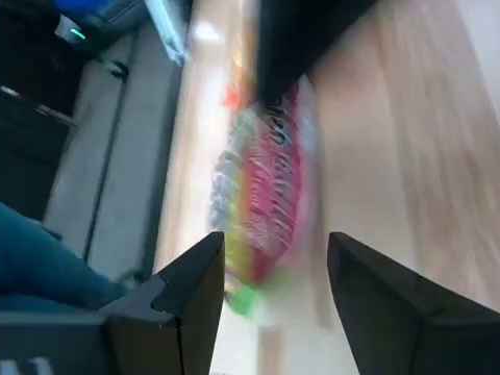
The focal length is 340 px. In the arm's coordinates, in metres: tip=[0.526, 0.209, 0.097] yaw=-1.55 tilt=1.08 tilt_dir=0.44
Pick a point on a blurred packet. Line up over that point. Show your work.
Blurred packet: pixel (267, 198)
Spot straight below the gripper: (370, 301)
Error right in the picture ≈ -0.008 m
Error up in the picture ≈ 0.026 m
Picture right, in the arm's axes = (cos(yaw), sin(yaw)) = (cos(-1.55), sin(-1.55)) = (0.021, -1.000)
Picture up, in the arm's axes = (-sin(yaw), cos(yaw)) = (1.000, 0.021)
Move = error right * picture right + error up * picture up = -0.008 * (0.021, -1.000) + 0.026 * (1.000, 0.021) = (0.026, 0.009) m
Target = tip + move = (0.526, 0.209) + (0.026, 0.009) = (0.552, 0.218) m
Distance to move = sqrt(0.026^2 + 0.009^2) = 0.028 m
Lined up already (within 0.02 m)? 0.028 >= 0.02, so no
